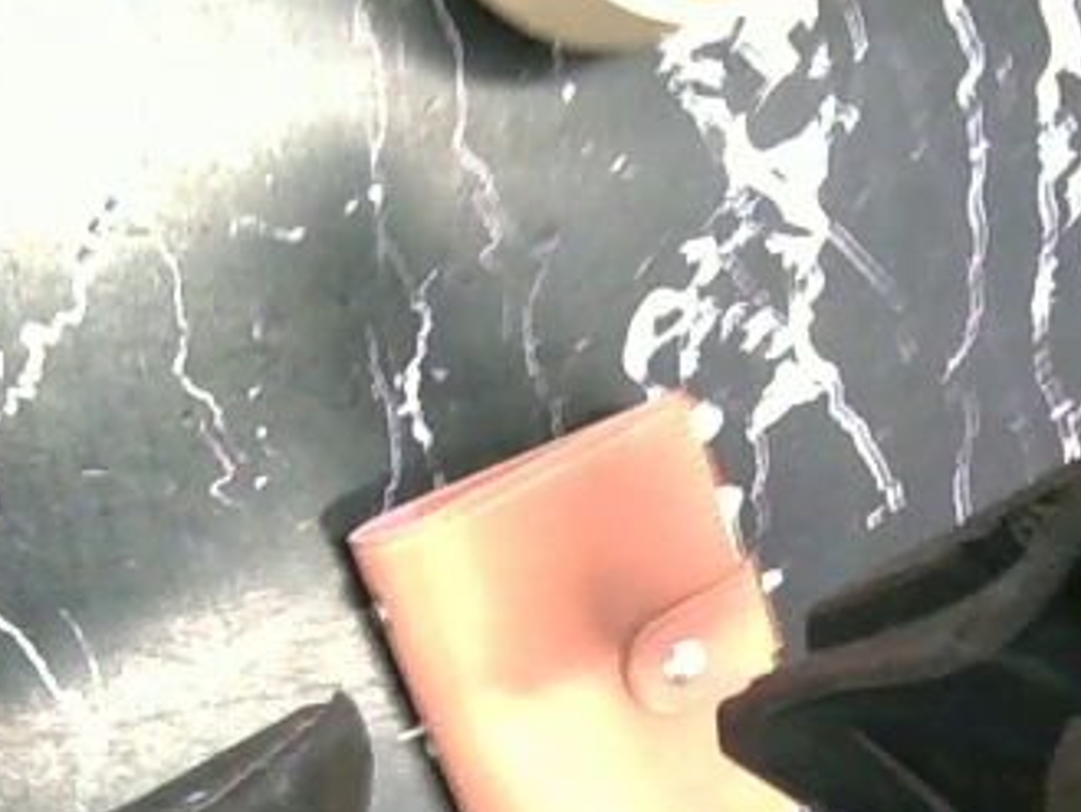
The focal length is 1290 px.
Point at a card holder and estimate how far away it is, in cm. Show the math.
Location: (566, 599)
Opposite edges: (439, 756), (770, 617)
Size in pixels = sqrt((770 - 439)^2 + (756 - 617)^2) = 359 px
Physical size: about 7.8 cm
Depth = focal length * physical size / size in pixels = 1290 * 7.8 / 359 = 28.0 cm
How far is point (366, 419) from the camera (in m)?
0.252
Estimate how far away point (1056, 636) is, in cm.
16.2
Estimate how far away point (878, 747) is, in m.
0.201
